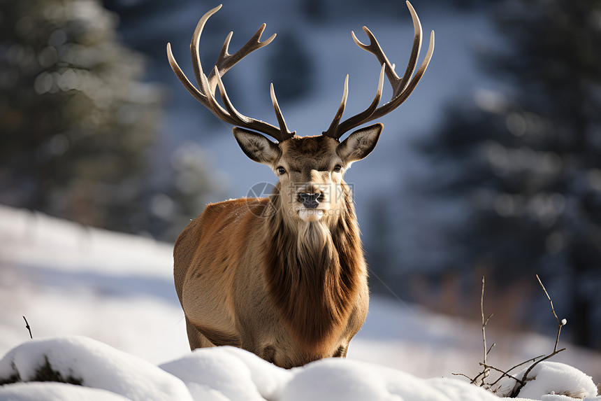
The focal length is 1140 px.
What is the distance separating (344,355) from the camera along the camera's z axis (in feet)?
27.4

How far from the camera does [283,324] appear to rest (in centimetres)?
791

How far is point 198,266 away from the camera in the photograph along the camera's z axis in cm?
1005

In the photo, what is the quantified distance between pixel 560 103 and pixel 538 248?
6.20m

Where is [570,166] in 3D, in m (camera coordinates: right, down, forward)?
(9.62, -1.22, 40.47)

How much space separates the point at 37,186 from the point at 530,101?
1870cm

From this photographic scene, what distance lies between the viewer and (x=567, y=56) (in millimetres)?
40250

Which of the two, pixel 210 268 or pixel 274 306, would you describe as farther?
pixel 210 268

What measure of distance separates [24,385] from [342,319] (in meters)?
4.77

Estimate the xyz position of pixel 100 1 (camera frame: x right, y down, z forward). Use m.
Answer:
(-10.94, -10.85, 62.09)

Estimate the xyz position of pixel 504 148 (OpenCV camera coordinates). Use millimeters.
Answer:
(7451, -1885, 41406)

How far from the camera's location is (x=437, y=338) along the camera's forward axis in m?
29.6

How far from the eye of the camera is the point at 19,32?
136 feet

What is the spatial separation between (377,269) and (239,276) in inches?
1742

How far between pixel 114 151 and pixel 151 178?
474 inches

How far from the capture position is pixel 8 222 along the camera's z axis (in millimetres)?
35656

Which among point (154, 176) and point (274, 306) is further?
point (154, 176)

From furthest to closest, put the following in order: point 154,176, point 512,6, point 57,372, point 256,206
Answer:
point 154,176 → point 512,6 → point 256,206 → point 57,372

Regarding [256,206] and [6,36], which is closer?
[256,206]

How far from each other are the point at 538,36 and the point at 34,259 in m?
19.8

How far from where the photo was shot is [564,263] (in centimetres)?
3791

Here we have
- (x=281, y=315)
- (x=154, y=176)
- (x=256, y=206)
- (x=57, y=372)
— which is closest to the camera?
(x=57, y=372)

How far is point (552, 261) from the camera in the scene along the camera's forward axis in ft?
124
